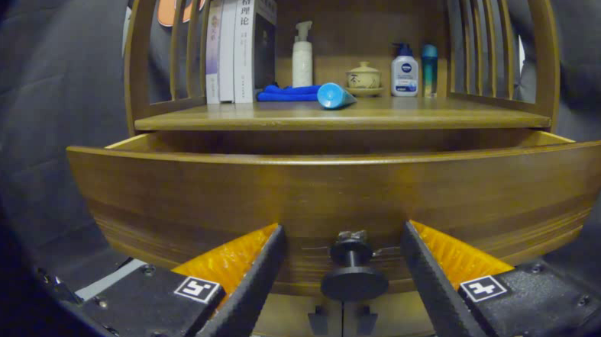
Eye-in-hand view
### Which of the spot at pixel column 211, row 3 or the spot at pixel column 292, row 227 is the shorter distance from the camera?
A) the spot at pixel column 292, row 227
B) the spot at pixel column 211, row 3
A

### What's the z-distance of the drawer at pixel column 339, row 196 from the camera?
A) 146 mm
B) 281 mm
A

### 530 mm: is the spot at pixel column 240, row 28 farther than that from the camera?
A) Yes
B) No
B

